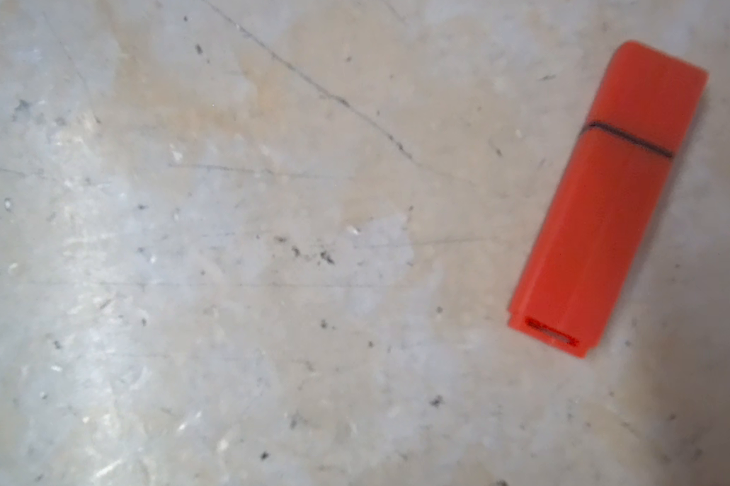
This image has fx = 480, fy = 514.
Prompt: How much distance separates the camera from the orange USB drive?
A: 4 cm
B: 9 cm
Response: B: 9 cm

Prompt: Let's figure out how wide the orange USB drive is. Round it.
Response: 2 cm

